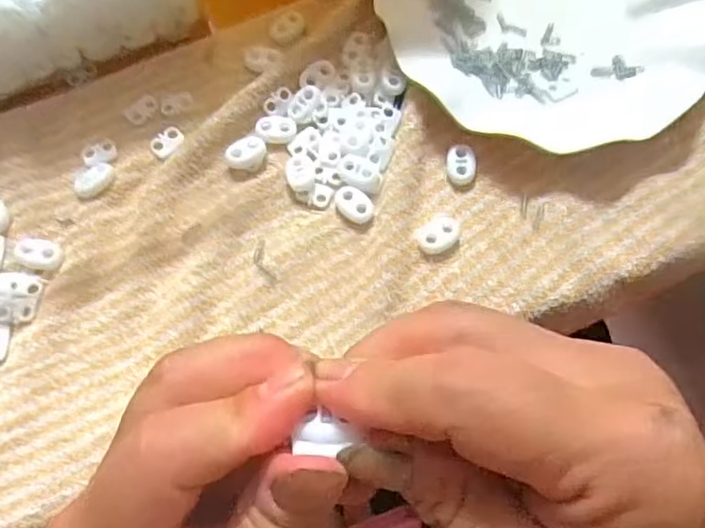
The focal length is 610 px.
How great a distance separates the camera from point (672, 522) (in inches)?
4.50

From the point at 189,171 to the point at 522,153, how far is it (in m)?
0.180

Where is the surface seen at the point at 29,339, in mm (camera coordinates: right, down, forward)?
(-156, 36, 295)

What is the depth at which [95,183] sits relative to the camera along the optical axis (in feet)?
1.066

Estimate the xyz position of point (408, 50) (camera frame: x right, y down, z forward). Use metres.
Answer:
(0.030, -0.117, 0.334)

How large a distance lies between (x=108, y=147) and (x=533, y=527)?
290 mm

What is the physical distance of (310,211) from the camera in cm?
32.0

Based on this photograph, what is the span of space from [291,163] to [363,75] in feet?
0.210

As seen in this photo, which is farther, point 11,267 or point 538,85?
point 538,85

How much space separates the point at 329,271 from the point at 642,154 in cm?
18.1

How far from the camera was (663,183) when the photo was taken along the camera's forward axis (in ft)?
1.074

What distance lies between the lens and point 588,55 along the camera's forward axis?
1.155 feet

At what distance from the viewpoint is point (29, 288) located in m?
0.304

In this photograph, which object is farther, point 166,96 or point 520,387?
point 166,96

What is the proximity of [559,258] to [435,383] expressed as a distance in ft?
0.671

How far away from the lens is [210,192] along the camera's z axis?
32.5cm

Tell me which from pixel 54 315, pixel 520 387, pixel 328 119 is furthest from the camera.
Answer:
pixel 328 119

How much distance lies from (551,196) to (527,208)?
0.015 metres

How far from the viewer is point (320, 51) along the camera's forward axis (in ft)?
1.146

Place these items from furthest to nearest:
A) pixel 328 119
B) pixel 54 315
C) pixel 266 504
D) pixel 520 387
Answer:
1. pixel 328 119
2. pixel 54 315
3. pixel 266 504
4. pixel 520 387

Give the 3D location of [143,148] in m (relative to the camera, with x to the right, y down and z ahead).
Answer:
(-0.114, -0.063, 0.333)

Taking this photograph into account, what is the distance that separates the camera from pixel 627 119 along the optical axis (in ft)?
1.053
